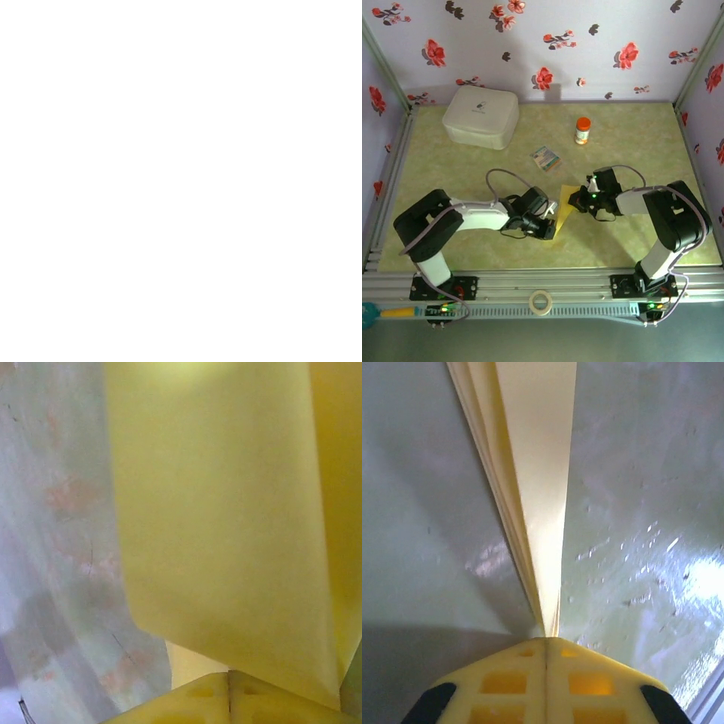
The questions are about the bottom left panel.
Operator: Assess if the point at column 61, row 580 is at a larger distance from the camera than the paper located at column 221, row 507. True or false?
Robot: True
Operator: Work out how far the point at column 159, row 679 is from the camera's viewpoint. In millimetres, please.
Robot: 135 millimetres
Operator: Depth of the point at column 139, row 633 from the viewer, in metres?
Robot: 0.136 metres
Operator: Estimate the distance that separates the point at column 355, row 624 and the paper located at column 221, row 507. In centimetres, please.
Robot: 3.5 centimetres
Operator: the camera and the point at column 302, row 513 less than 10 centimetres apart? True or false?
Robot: True
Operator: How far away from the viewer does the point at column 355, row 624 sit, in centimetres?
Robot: 5.8 centimetres
